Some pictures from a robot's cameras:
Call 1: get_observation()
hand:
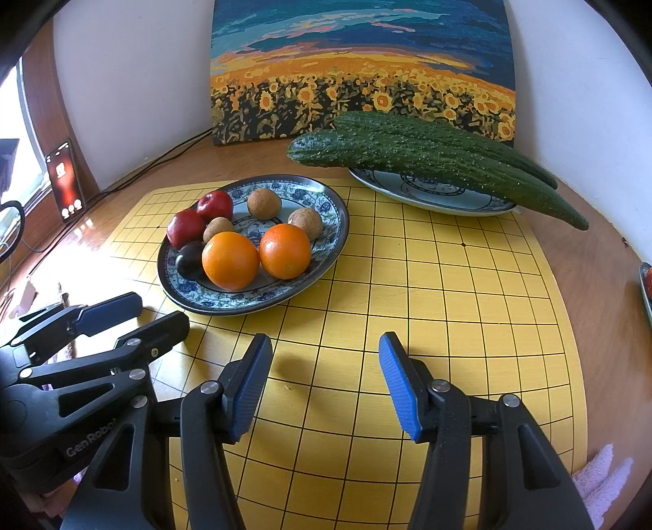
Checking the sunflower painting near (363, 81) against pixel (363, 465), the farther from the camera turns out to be the sunflower painting near (363, 81).
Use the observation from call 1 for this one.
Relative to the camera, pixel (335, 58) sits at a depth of 260 millimeters.
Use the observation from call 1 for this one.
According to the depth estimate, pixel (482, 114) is 262 millimeters from the camera.
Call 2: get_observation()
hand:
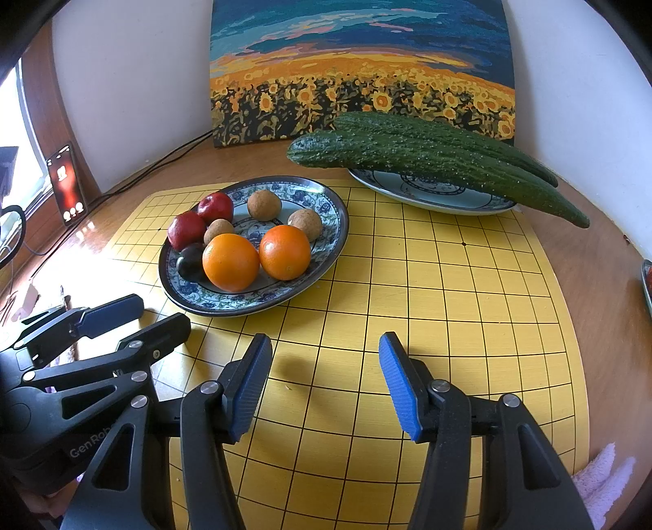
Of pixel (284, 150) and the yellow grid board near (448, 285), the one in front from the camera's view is the yellow grid board near (448, 285).
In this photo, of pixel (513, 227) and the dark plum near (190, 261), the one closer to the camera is the dark plum near (190, 261).
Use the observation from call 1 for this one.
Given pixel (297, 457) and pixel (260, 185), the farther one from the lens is pixel (260, 185).
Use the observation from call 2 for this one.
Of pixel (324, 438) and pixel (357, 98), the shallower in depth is pixel (324, 438).
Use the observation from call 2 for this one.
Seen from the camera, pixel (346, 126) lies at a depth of 259 millimeters.
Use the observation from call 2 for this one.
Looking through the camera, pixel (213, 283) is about 152 millimeters away.
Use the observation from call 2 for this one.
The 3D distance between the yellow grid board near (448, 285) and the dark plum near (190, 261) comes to 165 millimeters.
